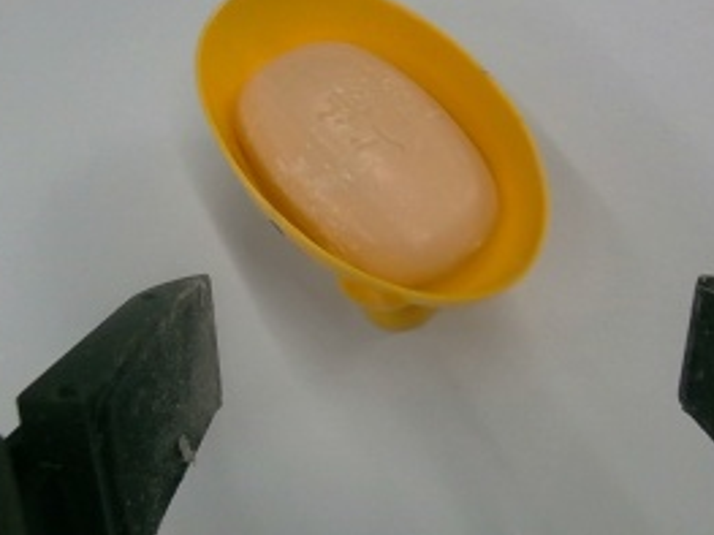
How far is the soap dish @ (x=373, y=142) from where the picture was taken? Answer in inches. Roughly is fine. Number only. 7
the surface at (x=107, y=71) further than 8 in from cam Yep
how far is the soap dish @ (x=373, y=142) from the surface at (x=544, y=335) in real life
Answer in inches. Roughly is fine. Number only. 3
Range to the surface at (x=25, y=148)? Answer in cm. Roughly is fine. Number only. 25
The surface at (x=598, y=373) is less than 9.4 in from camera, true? Yep
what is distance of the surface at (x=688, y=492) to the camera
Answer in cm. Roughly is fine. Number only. 17
